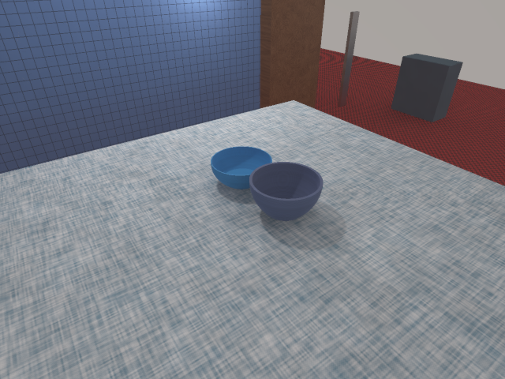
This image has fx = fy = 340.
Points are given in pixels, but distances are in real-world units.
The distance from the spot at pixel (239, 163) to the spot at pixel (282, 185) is 0.13 m.
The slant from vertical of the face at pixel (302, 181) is 22°.
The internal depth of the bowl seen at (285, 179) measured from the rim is 0.06 m.
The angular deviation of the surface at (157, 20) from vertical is 0°.
